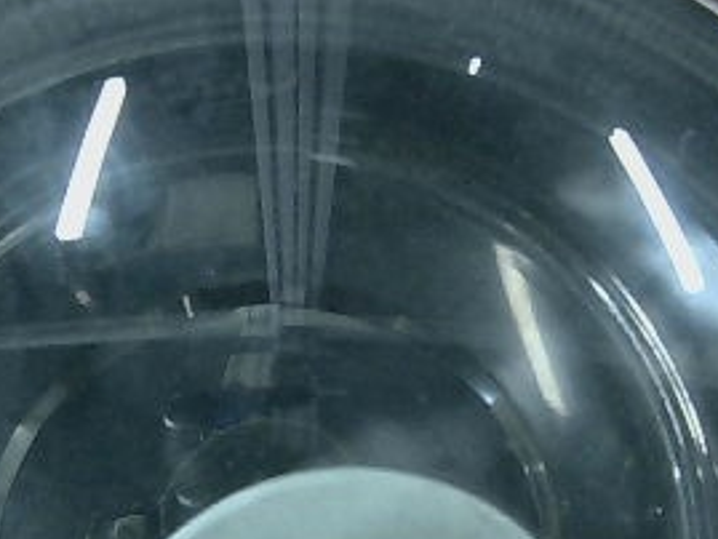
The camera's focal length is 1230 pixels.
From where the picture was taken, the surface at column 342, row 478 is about 0.149 metres away.
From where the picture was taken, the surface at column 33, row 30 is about 0.183 metres away.
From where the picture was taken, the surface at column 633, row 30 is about 0.188 metres away.
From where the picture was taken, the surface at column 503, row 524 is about 0.152 metres away.
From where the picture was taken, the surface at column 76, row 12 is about 0.184 metres away.
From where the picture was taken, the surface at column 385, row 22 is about 0.190 metres away.
